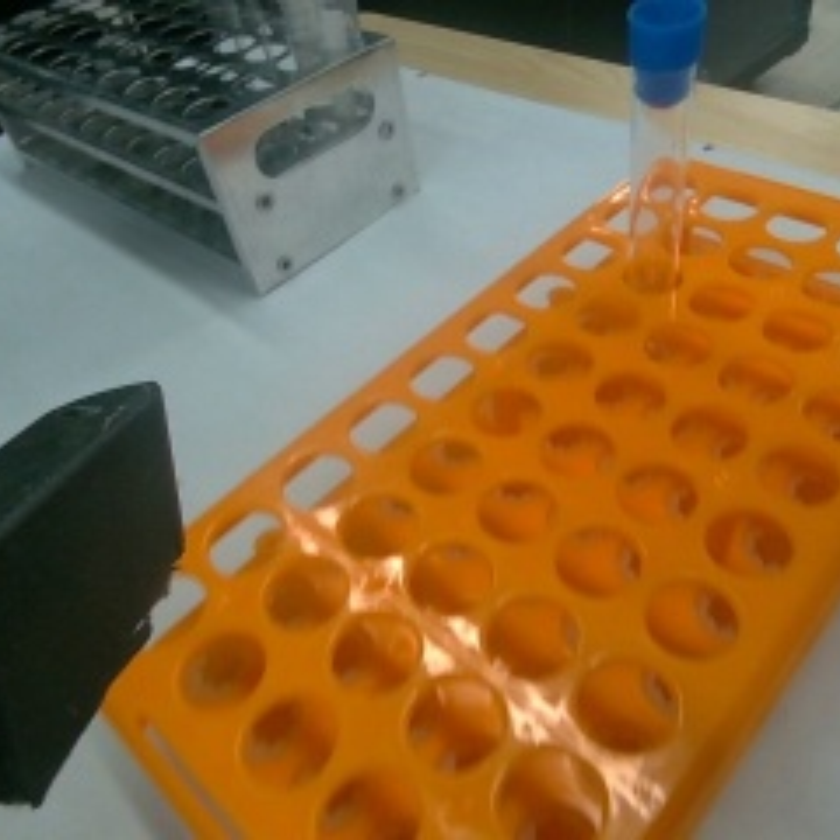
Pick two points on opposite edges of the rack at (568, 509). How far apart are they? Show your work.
Physical size ≈ 12.3 cm
Edges: (360, 390), (797, 668)
Apparent size = √((797 − 360)² + (668 − 390)²) = 518 px
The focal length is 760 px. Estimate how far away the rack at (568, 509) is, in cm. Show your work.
Depth = focal length × physical size / apparent size = 760 × 12.3 / 518 = 18.0 cm
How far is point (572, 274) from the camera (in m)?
0.230
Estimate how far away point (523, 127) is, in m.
0.407
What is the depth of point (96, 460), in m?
0.075
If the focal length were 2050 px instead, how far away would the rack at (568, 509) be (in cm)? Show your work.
Depth = focal length × physical size / apparent size = 2050 × 12.3 / 518 = 48.7 cm
